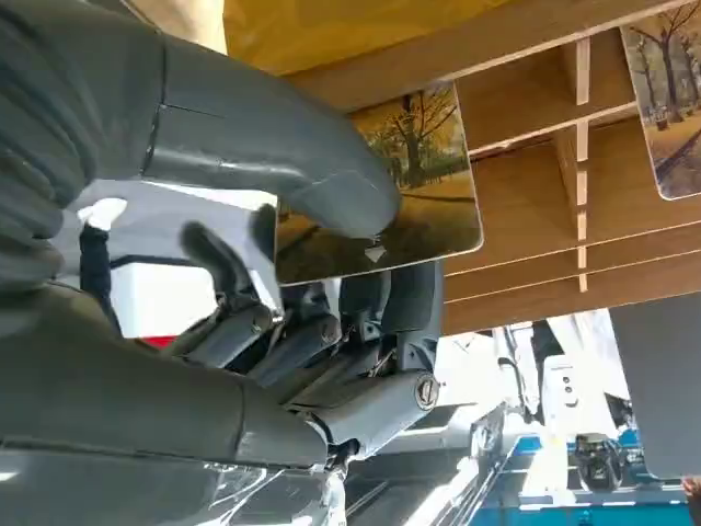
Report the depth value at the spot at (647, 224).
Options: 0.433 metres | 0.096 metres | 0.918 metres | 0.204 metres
0.204 metres
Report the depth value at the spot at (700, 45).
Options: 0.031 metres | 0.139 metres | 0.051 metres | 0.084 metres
0.139 metres
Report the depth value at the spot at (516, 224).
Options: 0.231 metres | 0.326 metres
0.231 metres
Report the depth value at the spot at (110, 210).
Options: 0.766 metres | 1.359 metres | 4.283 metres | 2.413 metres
2.413 metres
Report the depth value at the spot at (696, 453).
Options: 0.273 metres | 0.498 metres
0.273 metres
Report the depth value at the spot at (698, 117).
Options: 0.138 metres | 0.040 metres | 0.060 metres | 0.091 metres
0.138 metres
